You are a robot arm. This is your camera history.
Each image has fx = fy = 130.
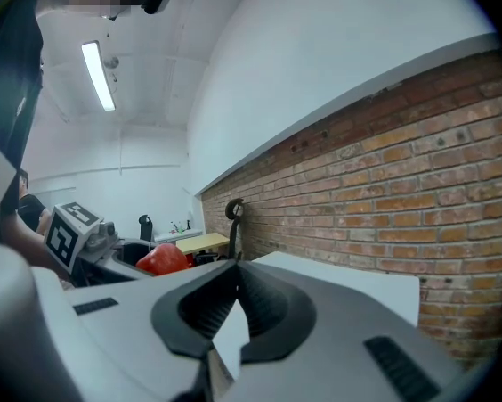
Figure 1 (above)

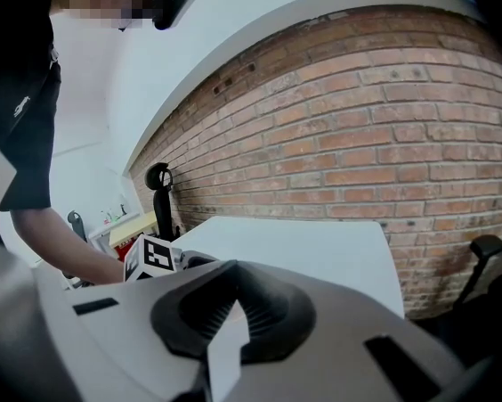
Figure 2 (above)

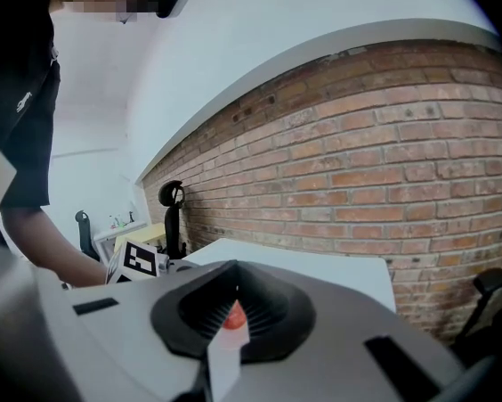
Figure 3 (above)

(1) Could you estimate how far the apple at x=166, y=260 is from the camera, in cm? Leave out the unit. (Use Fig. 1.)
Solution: 15.7
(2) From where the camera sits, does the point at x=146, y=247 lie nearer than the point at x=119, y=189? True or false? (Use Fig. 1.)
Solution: True.
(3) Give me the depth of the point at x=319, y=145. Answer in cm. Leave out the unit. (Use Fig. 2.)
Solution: 38.6
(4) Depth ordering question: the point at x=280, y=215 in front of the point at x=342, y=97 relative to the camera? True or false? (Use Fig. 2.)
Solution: False.
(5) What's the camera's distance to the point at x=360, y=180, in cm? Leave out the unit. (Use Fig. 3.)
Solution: 35.0
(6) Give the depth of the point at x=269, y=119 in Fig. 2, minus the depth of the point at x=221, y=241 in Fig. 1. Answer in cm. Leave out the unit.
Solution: -98.1
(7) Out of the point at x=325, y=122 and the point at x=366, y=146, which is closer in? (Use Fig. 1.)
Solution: point at x=366, y=146
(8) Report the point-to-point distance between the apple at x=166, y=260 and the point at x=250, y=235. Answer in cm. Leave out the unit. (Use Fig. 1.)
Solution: 102.5
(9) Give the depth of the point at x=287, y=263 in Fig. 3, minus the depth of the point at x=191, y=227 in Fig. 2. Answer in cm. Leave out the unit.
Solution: -56.1
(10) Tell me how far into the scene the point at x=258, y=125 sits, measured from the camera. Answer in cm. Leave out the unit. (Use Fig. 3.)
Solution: 50.7
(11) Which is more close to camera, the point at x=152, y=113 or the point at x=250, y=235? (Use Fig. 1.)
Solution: point at x=250, y=235
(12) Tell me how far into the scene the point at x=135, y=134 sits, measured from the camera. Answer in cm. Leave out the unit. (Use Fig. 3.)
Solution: 125.2
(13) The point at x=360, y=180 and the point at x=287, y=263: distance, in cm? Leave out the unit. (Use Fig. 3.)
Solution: 37.5
